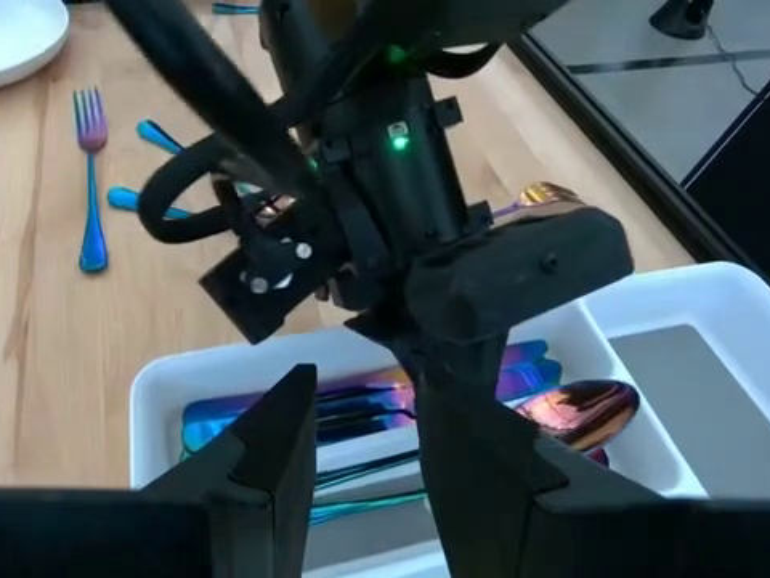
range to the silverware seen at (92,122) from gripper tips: 44.5 cm.
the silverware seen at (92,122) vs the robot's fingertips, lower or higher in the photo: Higher.
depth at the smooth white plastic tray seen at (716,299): 34.2 cm.
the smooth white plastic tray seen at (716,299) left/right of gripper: Right.
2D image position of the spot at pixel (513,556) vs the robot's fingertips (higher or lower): Lower.
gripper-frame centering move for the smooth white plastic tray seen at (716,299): Right by 25.3 cm, down by 7.0 cm.
